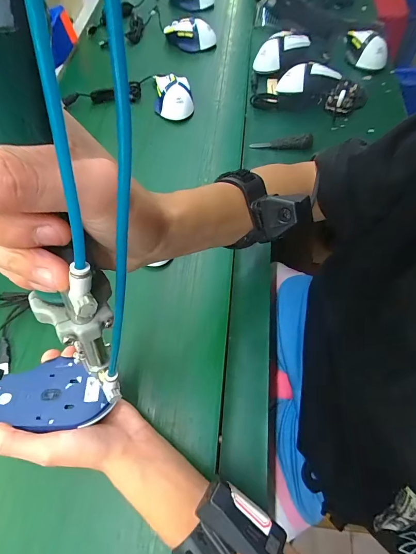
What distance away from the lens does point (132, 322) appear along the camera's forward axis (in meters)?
0.39

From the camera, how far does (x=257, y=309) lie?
0.40 metres

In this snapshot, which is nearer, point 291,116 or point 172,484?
point 172,484

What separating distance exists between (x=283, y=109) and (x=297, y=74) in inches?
2.30

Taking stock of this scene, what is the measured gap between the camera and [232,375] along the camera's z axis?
0.36m

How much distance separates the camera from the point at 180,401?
1.201 ft

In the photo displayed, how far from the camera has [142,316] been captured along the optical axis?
0.40 meters

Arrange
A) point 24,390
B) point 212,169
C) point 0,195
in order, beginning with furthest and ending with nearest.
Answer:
1. point 212,169
2. point 24,390
3. point 0,195

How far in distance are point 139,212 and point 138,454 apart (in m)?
0.24

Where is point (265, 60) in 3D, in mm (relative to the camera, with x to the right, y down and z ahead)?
(117, -444, 617)

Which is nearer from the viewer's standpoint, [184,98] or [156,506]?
[156,506]

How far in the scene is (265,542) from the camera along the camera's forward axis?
0.23 meters

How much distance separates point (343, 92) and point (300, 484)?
68.1cm

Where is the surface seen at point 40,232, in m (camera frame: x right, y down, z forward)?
(-0.069, -0.018, 0.124)

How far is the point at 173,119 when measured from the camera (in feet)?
1.91

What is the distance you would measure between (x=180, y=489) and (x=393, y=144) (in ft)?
1.18

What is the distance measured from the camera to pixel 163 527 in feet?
0.84

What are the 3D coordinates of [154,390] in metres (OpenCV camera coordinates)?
(-0.066, 0.139, 0.369)

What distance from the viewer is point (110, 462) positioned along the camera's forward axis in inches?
10.52

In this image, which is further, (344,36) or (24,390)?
(344,36)

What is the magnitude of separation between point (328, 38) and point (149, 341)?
0.78 m

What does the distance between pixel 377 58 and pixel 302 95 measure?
0.717 ft

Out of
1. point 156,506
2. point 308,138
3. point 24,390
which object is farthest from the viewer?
point 308,138
